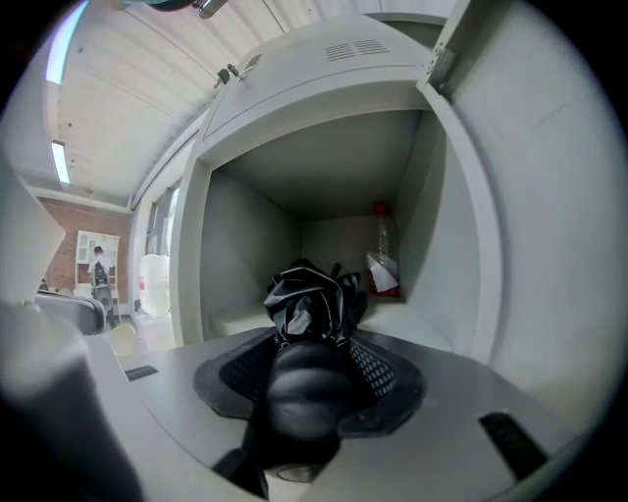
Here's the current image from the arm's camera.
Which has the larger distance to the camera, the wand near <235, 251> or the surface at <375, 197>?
I don't see the wand anywhere in the frame.
0.046 m: is the surface at <322, 276> farther than that from the camera?
yes
distance from camera to the locker near <243, 245>? A rough figure will do.
0.22 m
distance camera the surface at <398, 212>
A rough figure will do.
0.27 m
